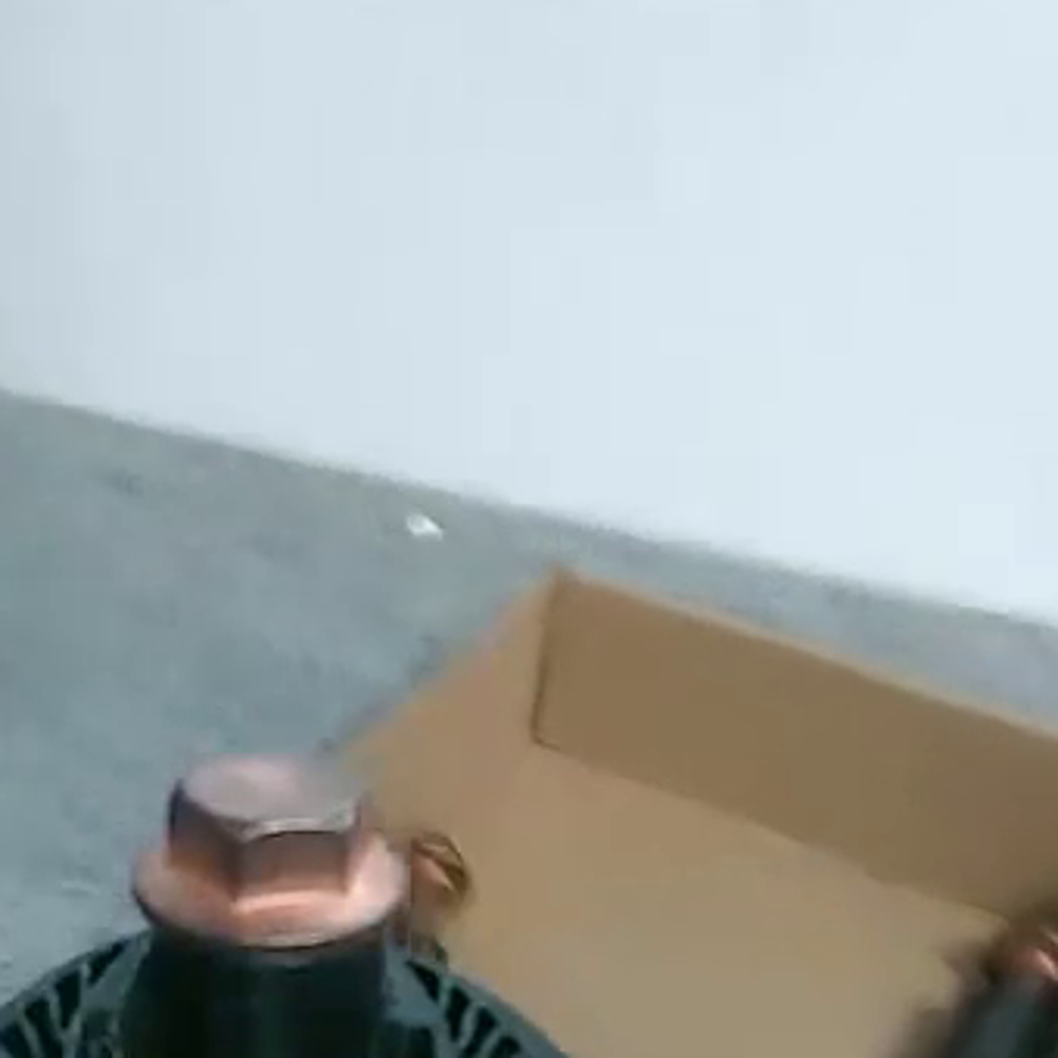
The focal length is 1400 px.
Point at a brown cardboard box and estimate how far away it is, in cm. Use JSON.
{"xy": [742, 844], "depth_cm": 33.2}
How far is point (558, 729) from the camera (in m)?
0.355
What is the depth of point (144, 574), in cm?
43.2
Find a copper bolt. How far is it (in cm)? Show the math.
Pixel: (272, 857)
Opposite edges: (270, 757), (270, 947)
Apparent span = 947 - 757 = 190 px
Real span ≈ 1.5 cm
Distance = focal length * real span / apparent span = 1400 * 1.5 / 190 = 11.1 cm
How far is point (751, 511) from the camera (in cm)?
46.0
